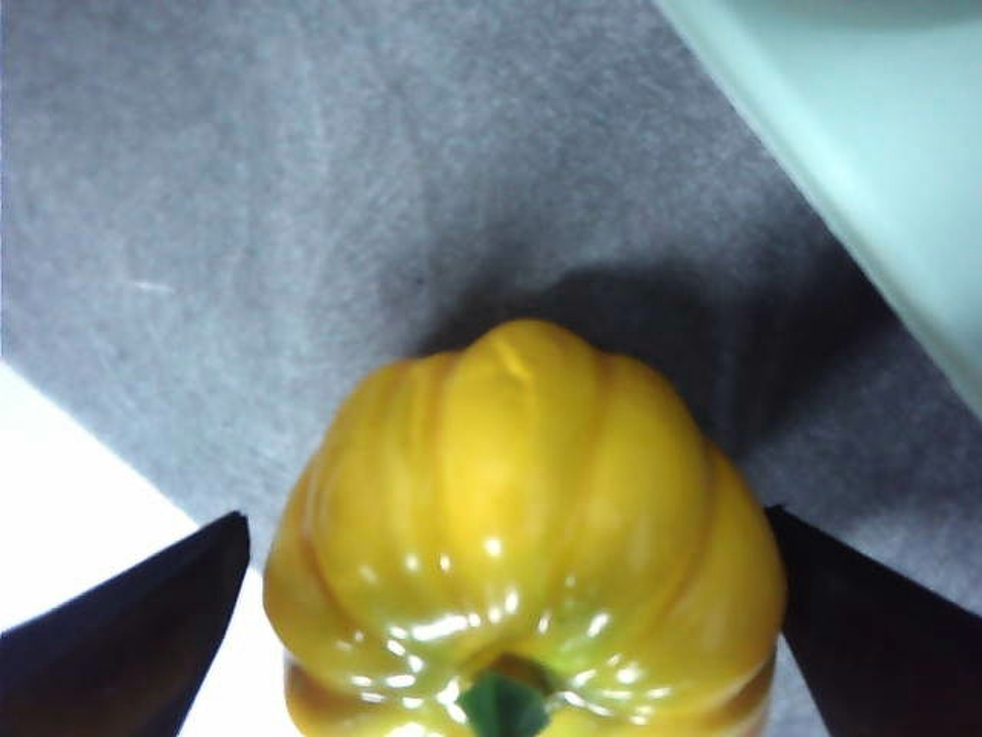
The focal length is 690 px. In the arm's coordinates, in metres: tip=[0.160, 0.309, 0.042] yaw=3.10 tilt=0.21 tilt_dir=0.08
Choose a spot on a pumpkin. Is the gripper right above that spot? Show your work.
Pumpkin: at (522, 521)
Spot straight below the gripper: (509, 532)
Error right in the image ≈ 0.008 m
Error up in the image ≈ 0.024 m
Image right, in the arm's axes = (cos(yaw), sin(yaw)) = (cos(3.10), sin(3.10)) = (-0.999, 0.042)
Image up, in the arm's axes = (-sin(yaw), cos(yaw)) = (-0.042, -0.999)
Move = error right * image right + error up * image up = 0.008 * (-0.999, 0.042) + 0.024 * (-0.042, -0.999) = (-0.009, -0.024) m
Goal = tip + move = (0.160, 0.309) + (-0.009, -0.024) = (0.151, 0.285) m
Length of the move = sqrt((-0.009)^2 + (-0.024)^2) = 0.026 m
Lined up (within 0.02 m)? 0.026 >= 0.02, so no
